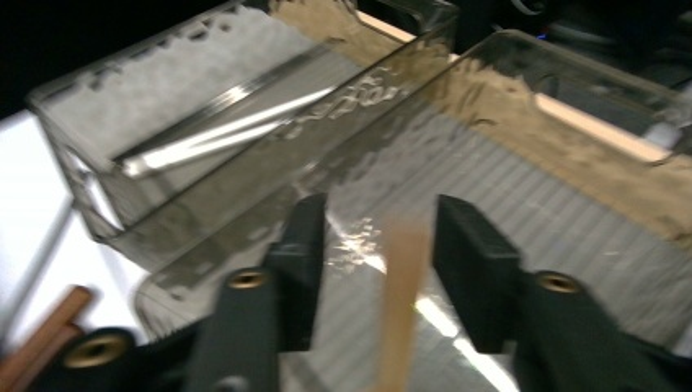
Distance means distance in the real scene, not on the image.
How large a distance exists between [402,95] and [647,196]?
0.166 m

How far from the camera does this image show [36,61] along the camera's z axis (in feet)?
1.366

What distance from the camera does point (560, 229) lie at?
0.727 ft

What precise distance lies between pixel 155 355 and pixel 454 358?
167 mm

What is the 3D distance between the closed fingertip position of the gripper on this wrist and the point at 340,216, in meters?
0.123

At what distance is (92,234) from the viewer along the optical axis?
0.167 m

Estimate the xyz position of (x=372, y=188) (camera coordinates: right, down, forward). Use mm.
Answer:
(19, -6, 235)

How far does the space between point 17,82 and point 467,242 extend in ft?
1.789

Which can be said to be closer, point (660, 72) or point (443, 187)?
point (443, 187)

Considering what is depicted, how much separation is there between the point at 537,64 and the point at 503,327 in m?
0.211

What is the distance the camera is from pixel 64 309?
216 millimetres

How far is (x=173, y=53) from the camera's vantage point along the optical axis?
0.278m

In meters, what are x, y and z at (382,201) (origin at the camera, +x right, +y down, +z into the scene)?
(0.026, 0.003, 0.248)

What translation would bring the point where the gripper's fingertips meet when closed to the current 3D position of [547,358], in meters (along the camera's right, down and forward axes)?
(0.023, 0.017, -0.056)

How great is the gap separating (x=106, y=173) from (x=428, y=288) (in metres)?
0.256

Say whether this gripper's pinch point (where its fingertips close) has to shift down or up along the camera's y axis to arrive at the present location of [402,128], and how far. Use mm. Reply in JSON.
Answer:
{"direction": "up", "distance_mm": 50}

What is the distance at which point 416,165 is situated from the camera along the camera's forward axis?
25.8 cm

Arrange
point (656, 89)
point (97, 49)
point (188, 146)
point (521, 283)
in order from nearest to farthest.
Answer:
point (521, 283) < point (656, 89) < point (188, 146) < point (97, 49)

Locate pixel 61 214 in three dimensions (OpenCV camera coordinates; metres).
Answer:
(-0.222, 0.014, 0.275)

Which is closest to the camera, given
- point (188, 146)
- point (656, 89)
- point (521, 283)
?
point (521, 283)

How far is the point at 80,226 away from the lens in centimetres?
26.6

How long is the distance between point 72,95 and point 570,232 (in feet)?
1.140

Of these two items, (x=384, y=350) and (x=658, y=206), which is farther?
(x=658, y=206)

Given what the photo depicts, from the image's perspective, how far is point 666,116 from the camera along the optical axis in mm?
187

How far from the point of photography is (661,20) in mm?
1046

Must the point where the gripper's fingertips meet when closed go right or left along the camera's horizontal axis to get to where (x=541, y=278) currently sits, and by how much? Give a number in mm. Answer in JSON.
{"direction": "right", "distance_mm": 29}
